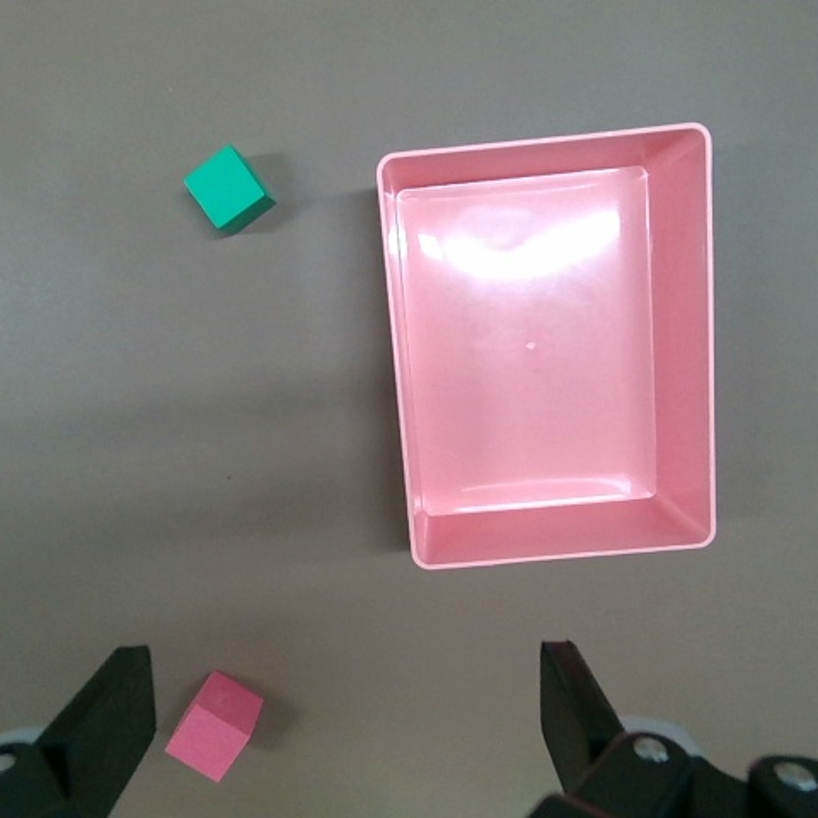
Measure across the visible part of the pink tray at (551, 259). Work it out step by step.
Physical size ≈ 32.2 cm
Edges: (542, 140), (580, 555)
Apparent size = sqrt((580 - 542)^2 + (555 - 140)^2) = 417 px
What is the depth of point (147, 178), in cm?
57.9
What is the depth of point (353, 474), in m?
0.621
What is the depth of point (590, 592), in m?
0.634
